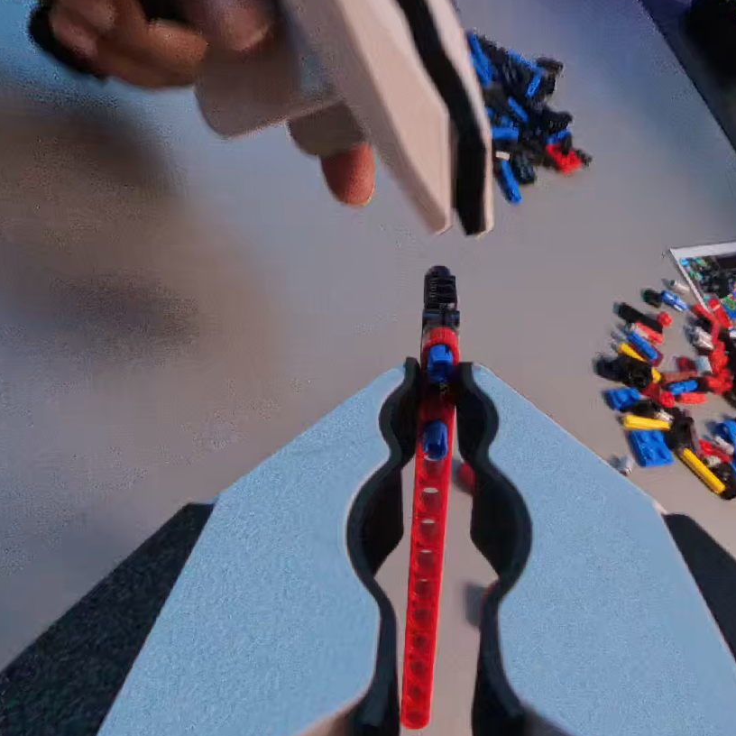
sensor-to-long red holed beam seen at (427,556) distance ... 0.143 m
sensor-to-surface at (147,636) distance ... 0.077 m
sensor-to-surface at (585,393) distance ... 0.294 m
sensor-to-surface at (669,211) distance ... 0.405 m
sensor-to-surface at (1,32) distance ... 0.282 m
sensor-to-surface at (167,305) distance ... 0.241 m
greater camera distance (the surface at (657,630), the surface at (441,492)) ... the surface at (441,492)
